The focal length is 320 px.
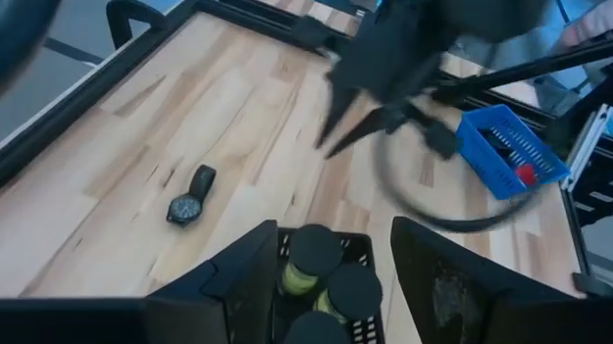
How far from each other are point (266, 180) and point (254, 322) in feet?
1.149

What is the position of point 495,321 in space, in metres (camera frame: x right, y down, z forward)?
(0.034, 0.027, 0.056)

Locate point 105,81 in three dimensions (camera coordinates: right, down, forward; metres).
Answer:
(-0.283, -0.127, 0.447)

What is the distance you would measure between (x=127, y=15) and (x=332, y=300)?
0.542 metres

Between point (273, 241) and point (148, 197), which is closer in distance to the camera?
point (273, 241)

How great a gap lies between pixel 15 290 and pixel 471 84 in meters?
0.685

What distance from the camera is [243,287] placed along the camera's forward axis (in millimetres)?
66

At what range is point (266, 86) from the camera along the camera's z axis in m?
0.525

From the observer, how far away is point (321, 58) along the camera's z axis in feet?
1.985

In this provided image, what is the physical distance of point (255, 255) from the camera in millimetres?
76

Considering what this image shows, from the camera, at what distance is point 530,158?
52.2 cm

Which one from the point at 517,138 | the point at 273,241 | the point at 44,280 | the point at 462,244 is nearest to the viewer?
the point at 273,241

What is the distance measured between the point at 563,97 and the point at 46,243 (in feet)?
3.138

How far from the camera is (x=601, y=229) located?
5.474 feet

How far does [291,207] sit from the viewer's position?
40.7cm

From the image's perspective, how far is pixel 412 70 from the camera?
223mm

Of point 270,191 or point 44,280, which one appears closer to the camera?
point 44,280
